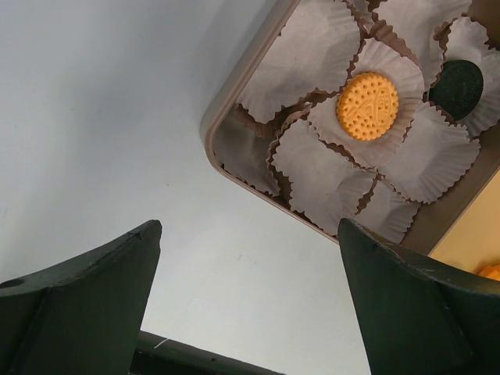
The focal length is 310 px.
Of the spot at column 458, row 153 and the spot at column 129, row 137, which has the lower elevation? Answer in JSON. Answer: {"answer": "spot at column 129, row 137"}
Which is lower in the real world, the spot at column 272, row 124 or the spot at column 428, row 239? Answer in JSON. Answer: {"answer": "spot at column 272, row 124"}
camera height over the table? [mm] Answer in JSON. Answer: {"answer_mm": 220}
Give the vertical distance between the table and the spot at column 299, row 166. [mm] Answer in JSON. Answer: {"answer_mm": 23}
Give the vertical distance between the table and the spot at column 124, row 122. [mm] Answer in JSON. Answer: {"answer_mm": 0}
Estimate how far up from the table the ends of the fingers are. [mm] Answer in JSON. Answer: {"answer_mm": 88}
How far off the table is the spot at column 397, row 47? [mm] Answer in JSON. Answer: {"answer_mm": 26}
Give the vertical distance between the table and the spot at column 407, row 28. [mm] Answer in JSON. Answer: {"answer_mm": 19}
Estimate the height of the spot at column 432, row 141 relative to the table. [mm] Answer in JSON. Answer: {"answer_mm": 16}
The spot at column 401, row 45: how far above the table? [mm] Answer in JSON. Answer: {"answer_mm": 29}
